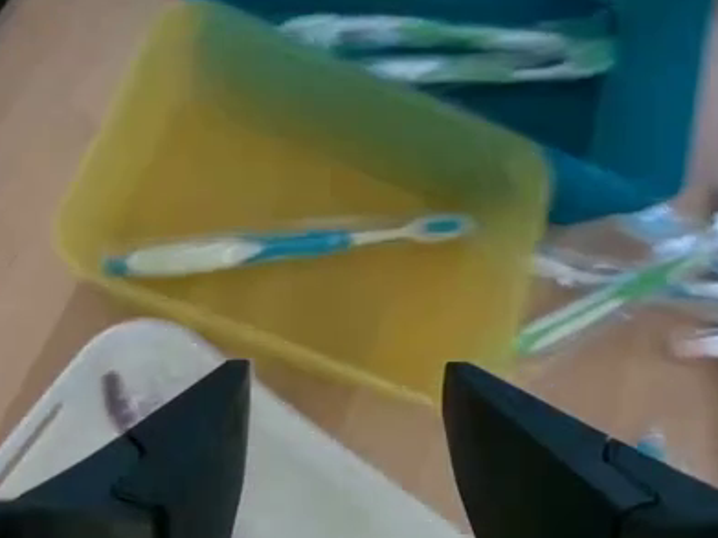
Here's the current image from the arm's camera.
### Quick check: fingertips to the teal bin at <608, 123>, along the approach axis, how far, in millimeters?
264 mm

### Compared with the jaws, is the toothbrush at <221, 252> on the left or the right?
left

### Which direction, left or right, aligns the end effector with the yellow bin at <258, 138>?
left

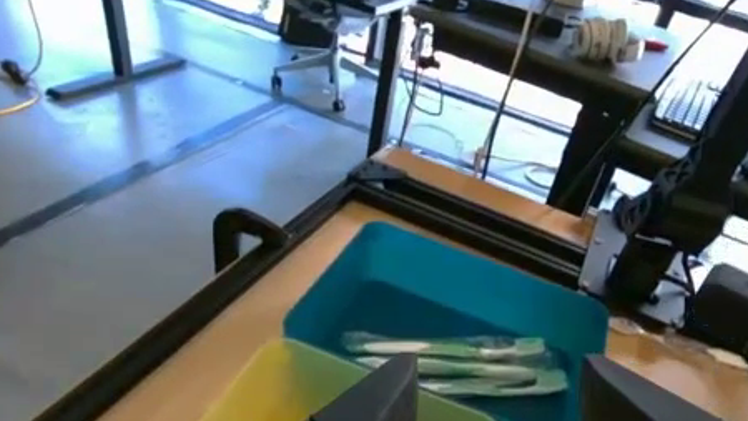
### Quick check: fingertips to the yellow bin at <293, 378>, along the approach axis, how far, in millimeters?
270 mm

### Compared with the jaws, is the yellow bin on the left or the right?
left

